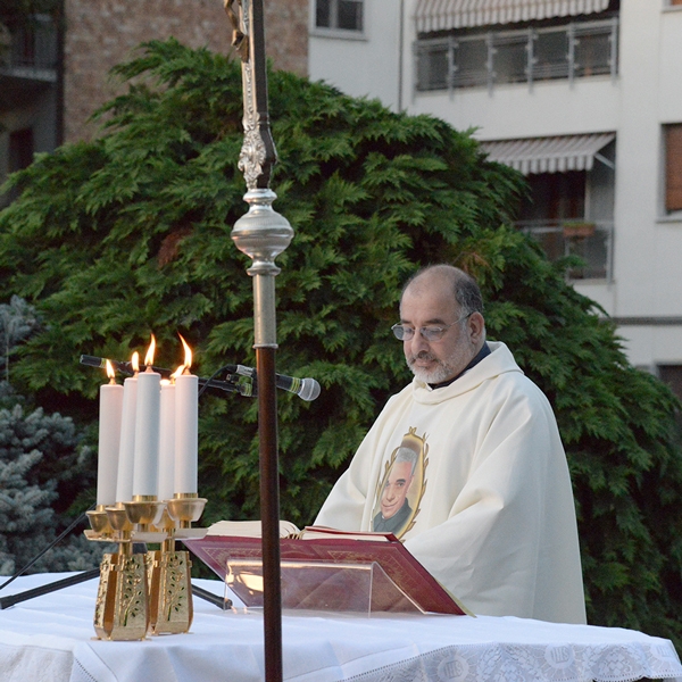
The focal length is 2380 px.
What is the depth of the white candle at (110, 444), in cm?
446.4
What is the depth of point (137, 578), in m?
4.36
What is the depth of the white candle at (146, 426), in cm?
428.6
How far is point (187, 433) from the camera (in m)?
4.41
